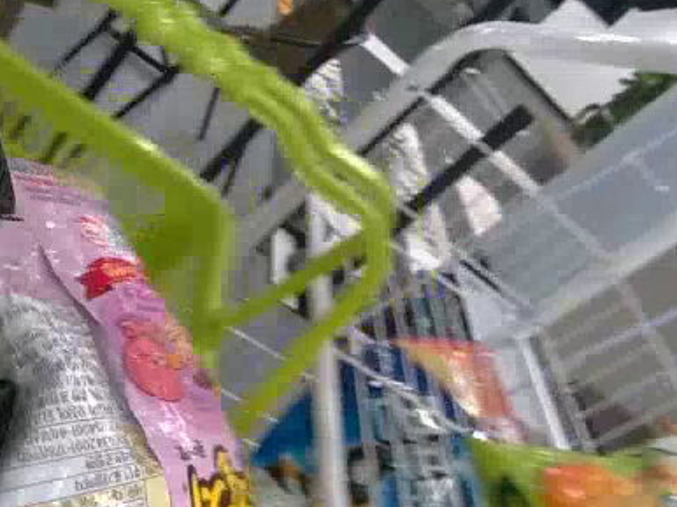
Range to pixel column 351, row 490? 19.4 inches
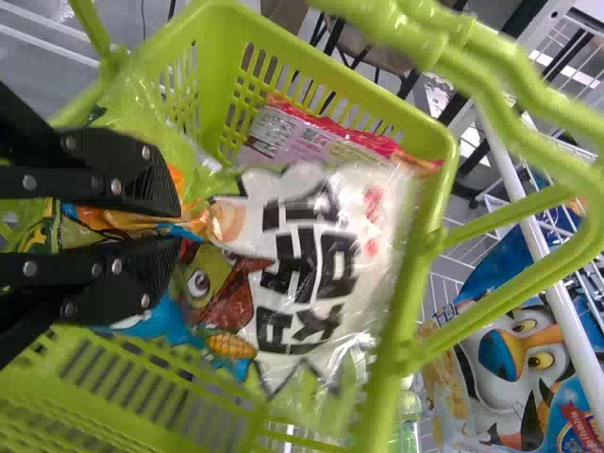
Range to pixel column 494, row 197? 84.5 inches
